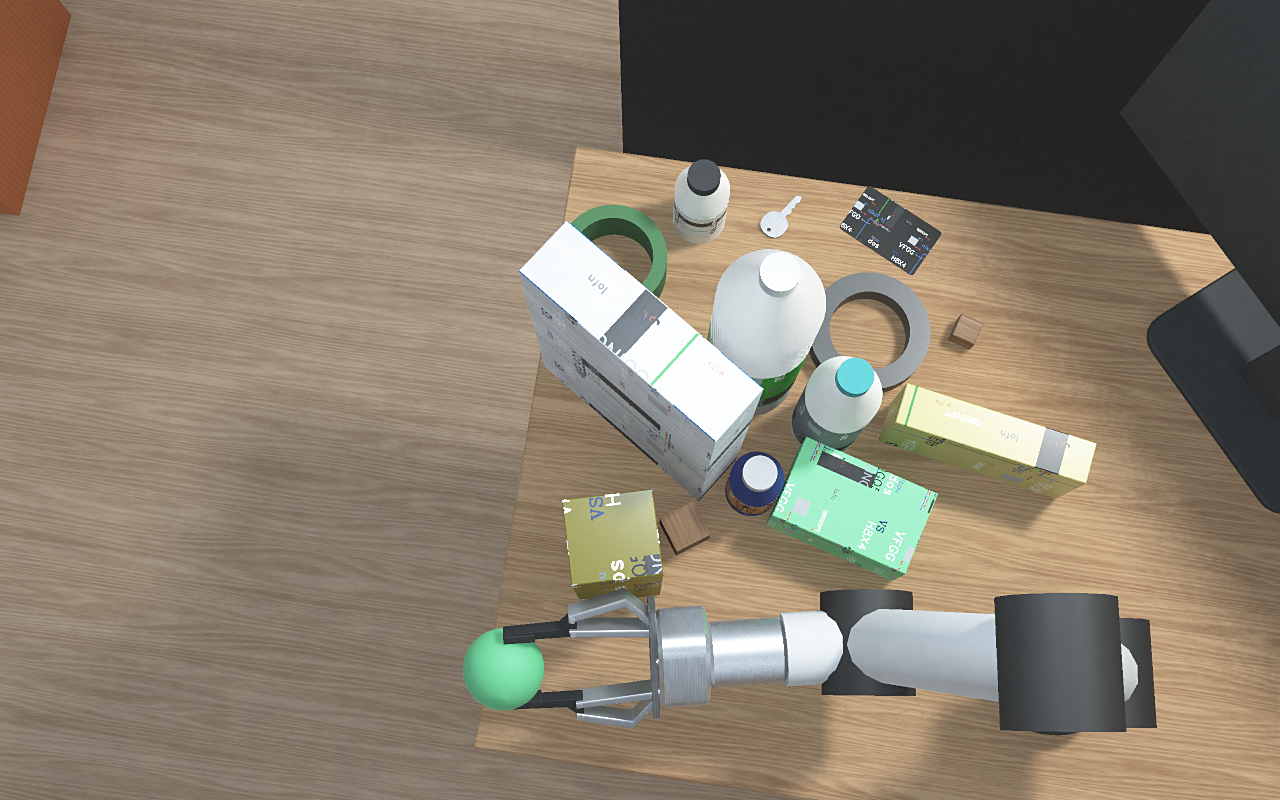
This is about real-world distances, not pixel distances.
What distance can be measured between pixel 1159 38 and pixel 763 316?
0.85m

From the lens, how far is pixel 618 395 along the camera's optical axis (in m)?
1.15

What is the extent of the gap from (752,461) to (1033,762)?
1.235 feet

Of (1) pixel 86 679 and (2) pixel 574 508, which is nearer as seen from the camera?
(2) pixel 574 508

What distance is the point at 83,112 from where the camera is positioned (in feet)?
7.69

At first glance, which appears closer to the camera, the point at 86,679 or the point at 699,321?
the point at 699,321

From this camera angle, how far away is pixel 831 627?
112.8 centimetres

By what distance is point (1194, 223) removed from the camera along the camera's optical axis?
2151 mm

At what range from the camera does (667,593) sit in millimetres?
1280

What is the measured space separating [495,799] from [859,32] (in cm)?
123.0

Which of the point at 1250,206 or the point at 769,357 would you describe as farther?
the point at 1250,206

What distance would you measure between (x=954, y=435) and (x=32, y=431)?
1605 mm

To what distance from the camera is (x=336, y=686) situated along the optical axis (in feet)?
7.02

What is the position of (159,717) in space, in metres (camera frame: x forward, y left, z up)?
(2.130, 0.737, -0.487)

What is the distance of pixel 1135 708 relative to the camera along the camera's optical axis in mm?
1070

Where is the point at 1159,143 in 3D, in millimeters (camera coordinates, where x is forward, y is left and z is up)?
(1274, -476, 235)

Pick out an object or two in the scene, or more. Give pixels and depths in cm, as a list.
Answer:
- ball [502,671]: 110.9 cm
- cube [965,331]: 131.1 cm

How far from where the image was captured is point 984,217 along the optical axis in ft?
4.46
